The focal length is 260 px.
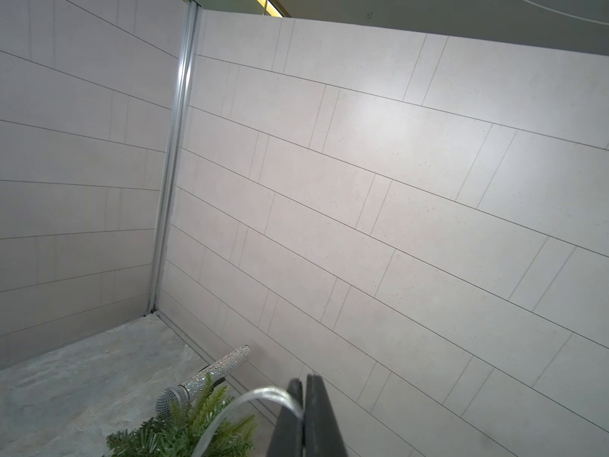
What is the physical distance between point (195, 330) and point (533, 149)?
1.02m

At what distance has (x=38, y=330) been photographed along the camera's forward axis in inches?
28.27

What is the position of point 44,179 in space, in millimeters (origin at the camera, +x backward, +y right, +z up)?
(-624, -629, 111)

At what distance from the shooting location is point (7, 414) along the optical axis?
0.55 meters

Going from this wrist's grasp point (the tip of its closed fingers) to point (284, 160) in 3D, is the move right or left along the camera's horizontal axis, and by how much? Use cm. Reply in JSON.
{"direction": "left", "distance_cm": 5.1}

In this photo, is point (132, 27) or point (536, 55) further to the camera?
point (132, 27)

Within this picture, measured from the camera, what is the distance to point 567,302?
0.43 metres

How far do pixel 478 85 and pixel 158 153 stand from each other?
84.6cm

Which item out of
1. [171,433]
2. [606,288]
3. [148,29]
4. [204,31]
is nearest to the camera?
[171,433]

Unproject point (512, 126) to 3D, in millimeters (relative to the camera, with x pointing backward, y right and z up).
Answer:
(-438, 351, 159)

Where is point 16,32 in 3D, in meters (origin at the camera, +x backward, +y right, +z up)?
(-0.511, -0.554, 0.353)

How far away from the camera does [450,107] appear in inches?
18.76

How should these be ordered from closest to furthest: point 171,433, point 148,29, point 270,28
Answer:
point 171,433
point 270,28
point 148,29

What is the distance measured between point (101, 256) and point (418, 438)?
3.247 feet

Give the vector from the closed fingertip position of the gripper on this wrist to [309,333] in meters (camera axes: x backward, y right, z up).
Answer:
(-0.576, 0.011, -0.206)

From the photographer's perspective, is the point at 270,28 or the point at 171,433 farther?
the point at 270,28

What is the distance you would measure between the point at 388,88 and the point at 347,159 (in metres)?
0.15

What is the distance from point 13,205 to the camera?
594 millimetres

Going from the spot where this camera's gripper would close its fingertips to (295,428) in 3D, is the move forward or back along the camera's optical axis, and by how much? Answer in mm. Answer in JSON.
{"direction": "back", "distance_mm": 26}

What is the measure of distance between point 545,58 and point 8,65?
965 mm

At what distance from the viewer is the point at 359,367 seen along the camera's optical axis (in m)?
0.61

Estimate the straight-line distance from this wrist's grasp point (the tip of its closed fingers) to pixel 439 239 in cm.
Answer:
49.5

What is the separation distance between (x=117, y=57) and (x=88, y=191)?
1.082 ft

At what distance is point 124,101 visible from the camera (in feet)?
2.29

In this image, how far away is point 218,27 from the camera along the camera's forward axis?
2.335ft

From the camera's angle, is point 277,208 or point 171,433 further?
point 277,208

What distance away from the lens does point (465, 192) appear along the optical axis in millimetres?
479
